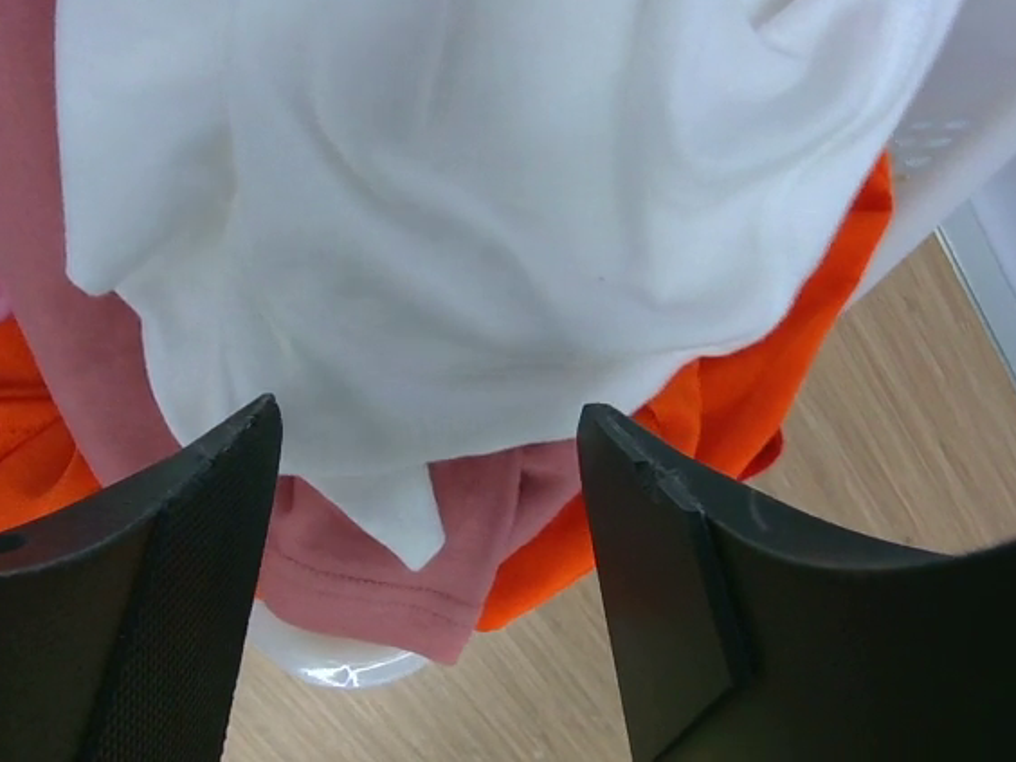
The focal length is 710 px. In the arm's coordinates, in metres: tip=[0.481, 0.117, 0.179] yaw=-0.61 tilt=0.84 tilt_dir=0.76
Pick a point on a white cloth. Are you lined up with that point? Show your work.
White cloth: at (435, 172)
Spot straight below the gripper: (421, 408)
Gap right in the image ~ 0.001 m
Gap up in the image ~ 0.052 m
Image right, in the arm's axes = (cos(yaw), sin(yaw)) = (cos(-0.61), sin(-0.61)) = (0.820, -0.573)
Image up, in the arm's axes = (-sin(yaw), cos(yaw)) = (0.573, 0.820)
Move = gap right * image right + gap up * image up = 0.001 * (0.820, -0.573) + 0.052 * (0.573, 0.820) = (0.031, 0.042) m
New position = tip + move = (0.481, 0.117) + (0.031, 0.042) = (0.512, 0.159) m
Length of the move = sqrt(0.031**2 + 0.042**2) = 0.052 m
Lined up (within 0.02 m)? 0.052 >= 0.02, so no
